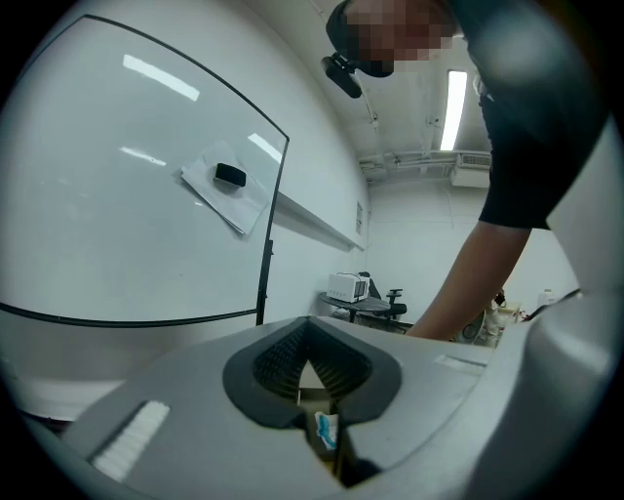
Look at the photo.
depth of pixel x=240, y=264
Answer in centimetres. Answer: 52.4 cm.
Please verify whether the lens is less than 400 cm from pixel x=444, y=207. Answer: Yes.
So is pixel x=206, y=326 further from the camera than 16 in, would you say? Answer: Yes.
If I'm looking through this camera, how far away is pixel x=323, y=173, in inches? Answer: 56.0 in.
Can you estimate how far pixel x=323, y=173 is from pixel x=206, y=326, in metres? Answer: 1.600 m.
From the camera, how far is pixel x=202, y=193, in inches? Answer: 14.9 in.
